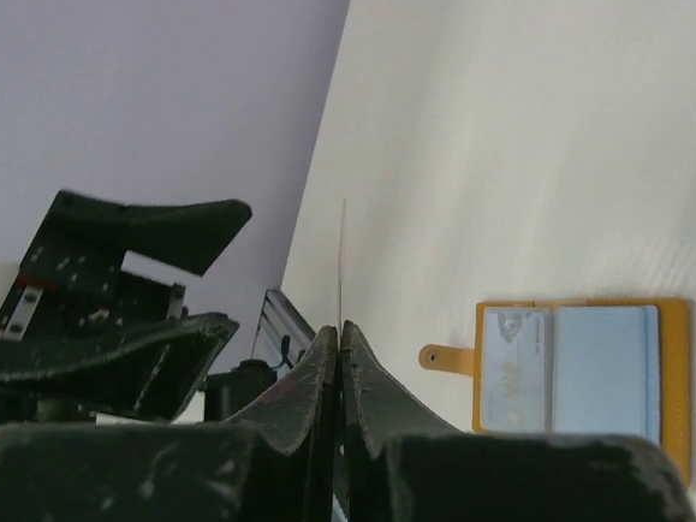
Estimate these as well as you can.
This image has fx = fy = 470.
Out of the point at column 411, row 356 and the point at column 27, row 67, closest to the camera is the point at column 411, row 356.
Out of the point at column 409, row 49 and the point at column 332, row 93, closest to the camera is the point at column 409, row 49.
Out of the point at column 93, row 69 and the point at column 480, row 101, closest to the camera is the point at column 480, row 101.
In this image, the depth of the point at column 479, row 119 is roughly 41.9 centimetres.
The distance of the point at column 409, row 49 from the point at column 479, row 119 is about 17.2 centimetres.
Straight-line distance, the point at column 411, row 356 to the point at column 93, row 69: 58.3 centimetres.
